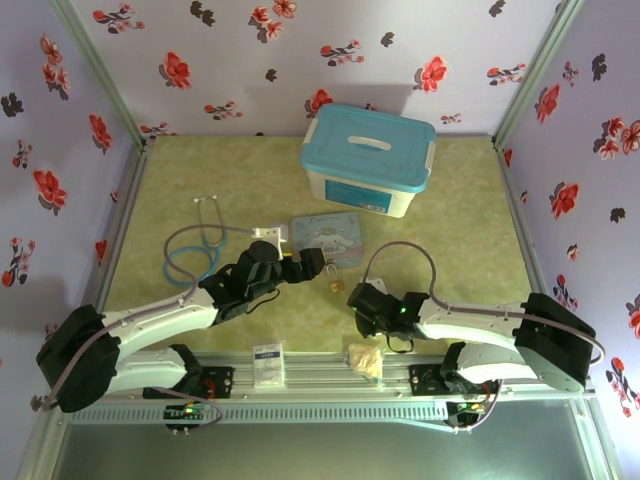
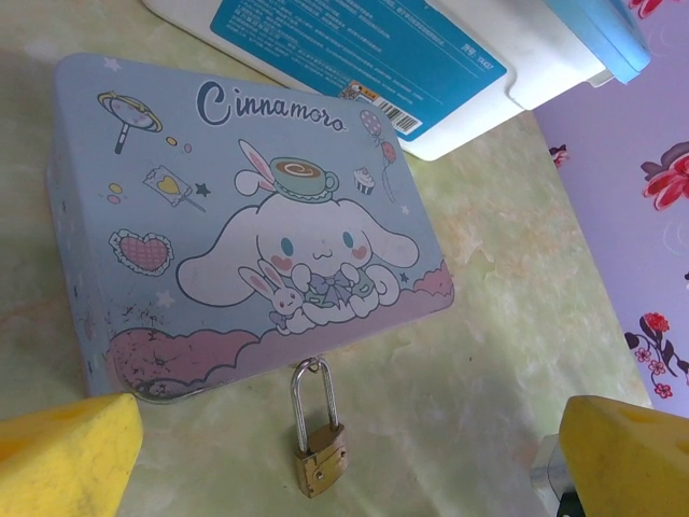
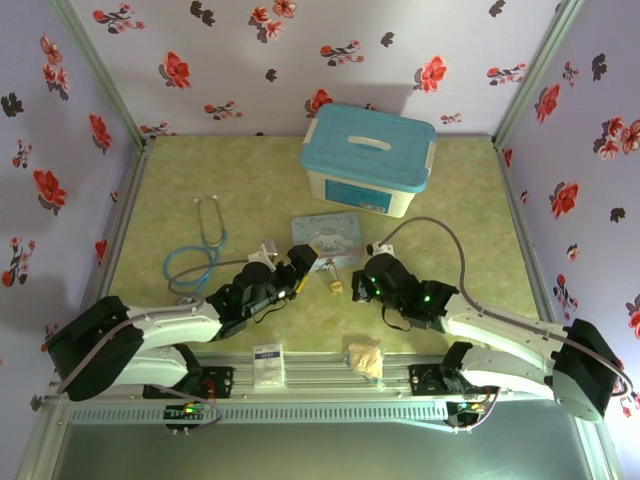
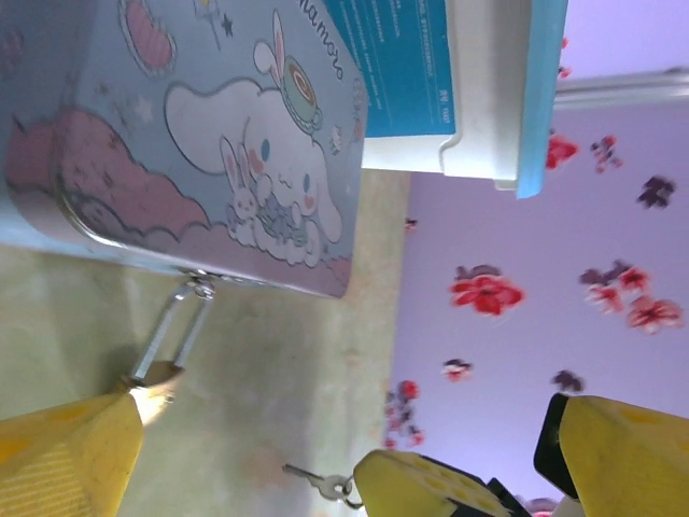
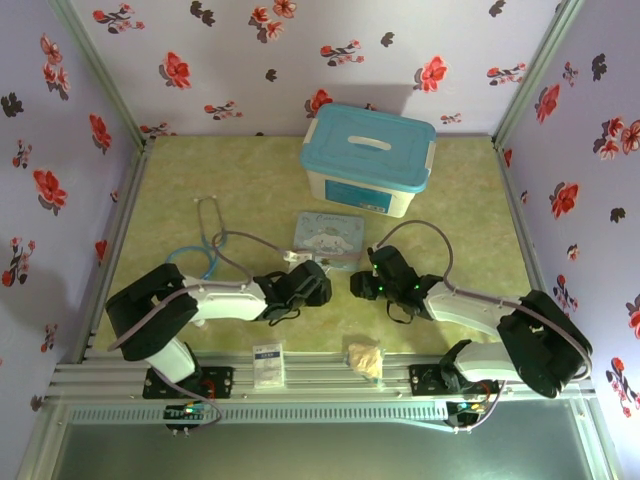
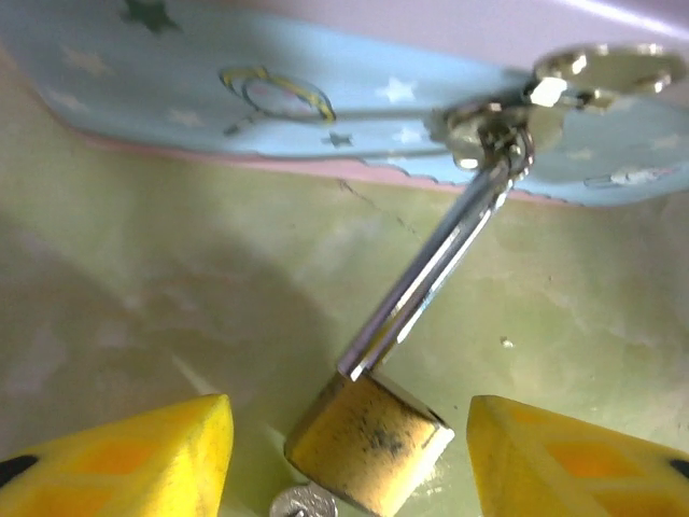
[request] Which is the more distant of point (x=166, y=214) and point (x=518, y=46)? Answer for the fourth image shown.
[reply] point (x=518, y=46)
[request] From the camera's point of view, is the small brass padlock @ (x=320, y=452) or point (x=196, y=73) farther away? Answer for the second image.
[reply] small brass padlock @ (x=320, y=452)
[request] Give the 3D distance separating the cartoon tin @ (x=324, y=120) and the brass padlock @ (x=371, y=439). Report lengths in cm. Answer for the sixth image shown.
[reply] 6.0
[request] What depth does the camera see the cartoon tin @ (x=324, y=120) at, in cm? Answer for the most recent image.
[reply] 7.8
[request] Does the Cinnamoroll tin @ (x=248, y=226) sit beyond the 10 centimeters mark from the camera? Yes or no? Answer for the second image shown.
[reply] yes
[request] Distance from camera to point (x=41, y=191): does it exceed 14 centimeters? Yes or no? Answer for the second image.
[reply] yes
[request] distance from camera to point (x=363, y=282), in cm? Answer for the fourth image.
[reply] 51.3
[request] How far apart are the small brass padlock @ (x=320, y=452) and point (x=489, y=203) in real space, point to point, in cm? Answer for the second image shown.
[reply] 34.1
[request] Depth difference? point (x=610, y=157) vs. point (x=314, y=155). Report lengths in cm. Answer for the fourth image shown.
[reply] 52.3
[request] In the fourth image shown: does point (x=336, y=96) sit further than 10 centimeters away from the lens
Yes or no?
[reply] yes
